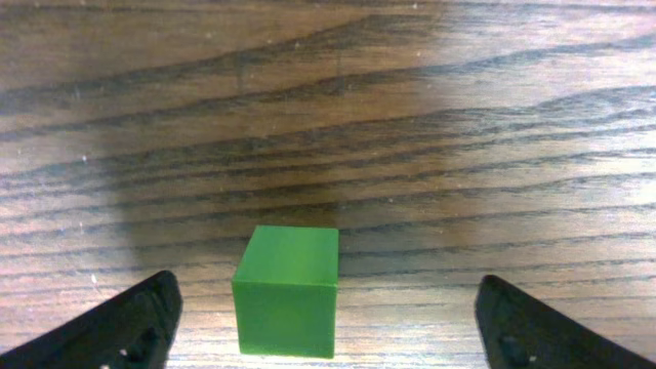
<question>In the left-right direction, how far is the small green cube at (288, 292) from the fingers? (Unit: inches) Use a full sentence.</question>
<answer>In the left-right direction, the small green cube at (288, 292) is displaced from the claw by 0.4 in left.</answer>
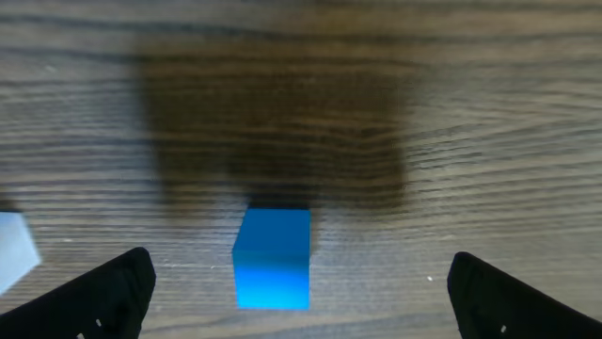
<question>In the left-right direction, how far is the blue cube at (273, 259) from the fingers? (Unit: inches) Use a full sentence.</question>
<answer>In the left-right direction, the blue cube at (273, 259) is displaced from the claw by 0.4 in left.</answer>
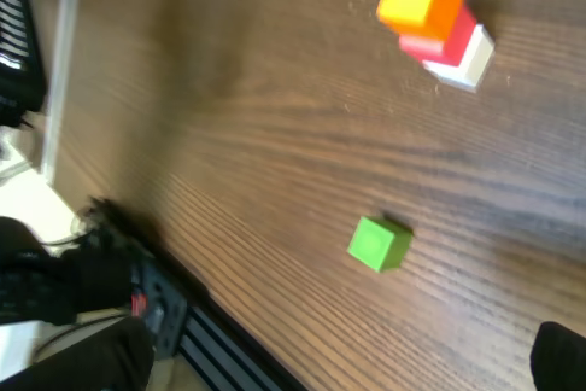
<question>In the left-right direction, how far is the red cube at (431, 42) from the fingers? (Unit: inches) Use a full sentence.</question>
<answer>In the left-right direction, the red cube at (431, 42) is displaced from the claw by 1.6 in right.</answer>
